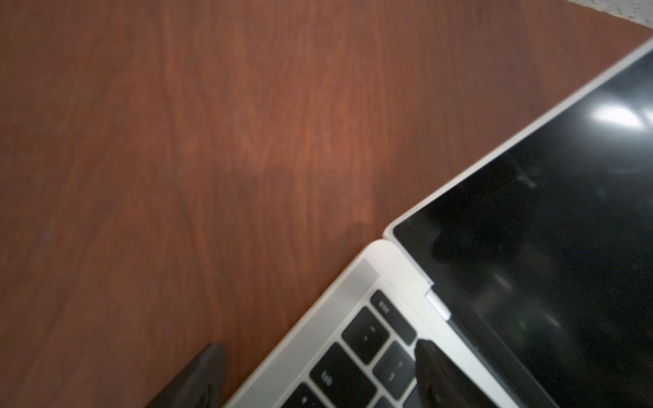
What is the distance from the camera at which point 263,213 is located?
4.39 inches

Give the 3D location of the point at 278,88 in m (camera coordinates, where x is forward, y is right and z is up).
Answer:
(0.128, -0.025, 0.056)

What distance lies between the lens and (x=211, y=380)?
0.08 meters

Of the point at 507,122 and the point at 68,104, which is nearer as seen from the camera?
the point at 68,104

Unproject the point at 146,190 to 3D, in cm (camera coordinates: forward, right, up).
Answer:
(10.1, -7.5, 0.5)

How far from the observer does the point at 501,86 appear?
173 millimetres

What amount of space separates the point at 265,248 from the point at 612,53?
1.064ft

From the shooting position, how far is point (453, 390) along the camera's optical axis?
2.76 inches

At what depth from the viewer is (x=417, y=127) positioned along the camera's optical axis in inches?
5.74

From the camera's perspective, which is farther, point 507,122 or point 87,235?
point 507,122

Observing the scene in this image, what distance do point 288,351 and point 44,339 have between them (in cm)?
8.5

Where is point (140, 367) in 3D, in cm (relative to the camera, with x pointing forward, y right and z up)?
(8.9, -6.9, -5.7)

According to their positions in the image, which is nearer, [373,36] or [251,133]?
[251,133]

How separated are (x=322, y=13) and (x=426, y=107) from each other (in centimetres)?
8.0

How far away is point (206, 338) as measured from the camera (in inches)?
3.90

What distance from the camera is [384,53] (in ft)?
0.50

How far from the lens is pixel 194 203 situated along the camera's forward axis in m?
0.10

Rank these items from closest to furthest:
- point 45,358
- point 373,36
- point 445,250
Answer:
point 45,358 → point 445,250 → point 373,36

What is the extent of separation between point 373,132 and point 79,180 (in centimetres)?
13.3

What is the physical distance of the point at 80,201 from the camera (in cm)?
9.4

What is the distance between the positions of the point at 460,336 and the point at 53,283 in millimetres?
173

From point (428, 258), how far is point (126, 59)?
0.17 m

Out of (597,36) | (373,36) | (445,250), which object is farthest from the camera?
(597,36)
